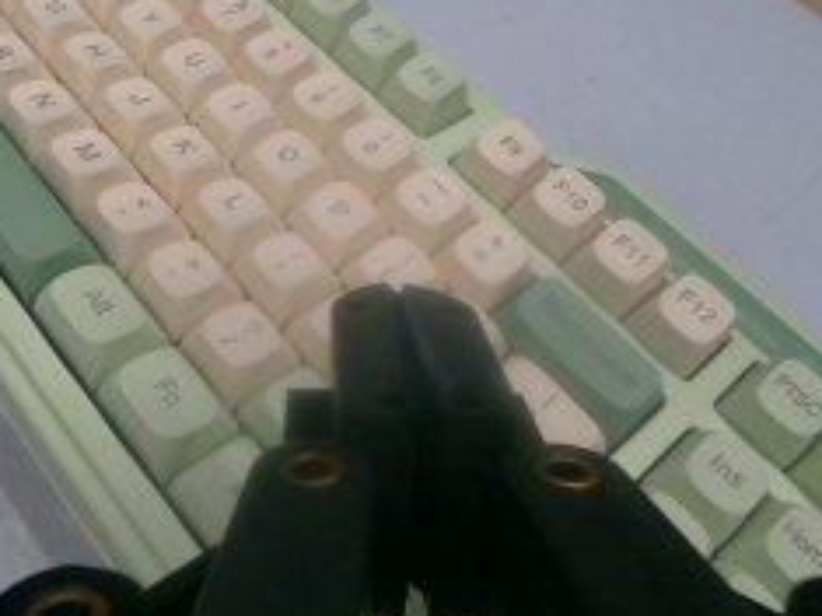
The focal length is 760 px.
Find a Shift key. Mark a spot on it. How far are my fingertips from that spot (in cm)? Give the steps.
Where the fingertips would meet: pixel (394, 373), depth ≈ 11.2 cm
Shift key: pixel (561, 330), depth ≈ 15.9 cm
Forward = object depth − fingertip depth = 15.9 − 11.2 = 4.7 cm
Right of the fingertips ≈ 3.9 cm
Down from the fingertips ≈ -0.6 cm
Total distance = √(forward² + right² + down²) = √(4.7² + 3.9² + (-0.6)²) = 6.1 cm
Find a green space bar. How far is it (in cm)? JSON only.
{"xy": [33, 243], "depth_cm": 15.1}
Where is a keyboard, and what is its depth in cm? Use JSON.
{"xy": [162, 145], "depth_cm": 17.1}
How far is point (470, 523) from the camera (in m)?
0.078
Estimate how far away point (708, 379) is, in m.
0.166
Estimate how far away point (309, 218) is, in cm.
16.8
